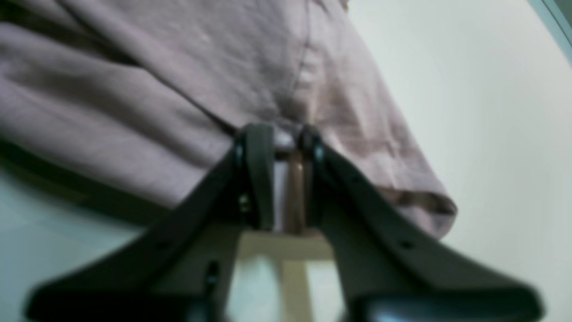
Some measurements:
**The table @ <492, 111> closer than 9 cm to the lens?
A: Yes
B: No**
B

**Camera distance of pixel <384, 40>?
A: 4.9 cm
B: 9.3 cm
C: 17.6 cm**
C

**I'd like to know the distance between the table @ <492, 111> and pixel <38, 259>.
A: 41.9 cm
B: 29.6 cm
C: 83.8 cm
D: 59.2 cm**
B

**Ranking pixel <67, 259> and pixel <527, 28> by distance from the camera, which comes out farther?
A: pixel <67, 259>
B: pixel <527, 28>**
B

**Is distance camera to pixel <38, 259> smaller than 20 cm?
A: Yes
B: No**
A

